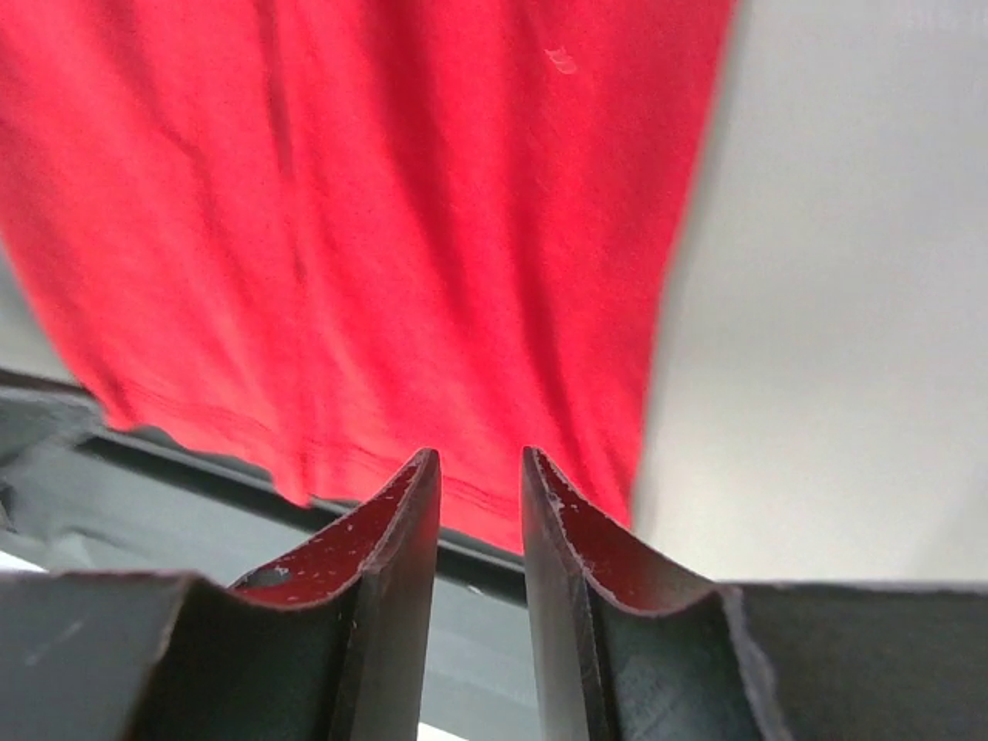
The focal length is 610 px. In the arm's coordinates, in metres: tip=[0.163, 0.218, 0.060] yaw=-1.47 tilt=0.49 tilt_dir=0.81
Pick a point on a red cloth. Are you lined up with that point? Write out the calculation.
Red cloth: pixel (324, 238)
Spot straight below the gripper: (527, 375)
Offset right in the picture: about -0.065 m
Offset up in the picture: about 0.037 m
Picture right, in the arm's axes = (cos(yaw), sin(yaw)) = (cos(-1.47), sin(-1.47)) = (0.101, -0.995)
Picture up, in the arm's axes = (-sin(yaw), cos(yaw)) = (0.995, 0.101)
Move = offset right * picture right + offset up * picture up = -0.065 * (0.101, -0.995) + 0.037 * (0.995, 0.101) = (0.030, 0.068) m
Goal = tip + move = (0.163, 0.218) + (0.030, 0.068) = (0.193, 0.286) m
Distance to move = sqrt(0.030^2 + 0.068^2) = 0.074 m
Lined up (within 0.02 m)? 0.074 >= 0.02, so no
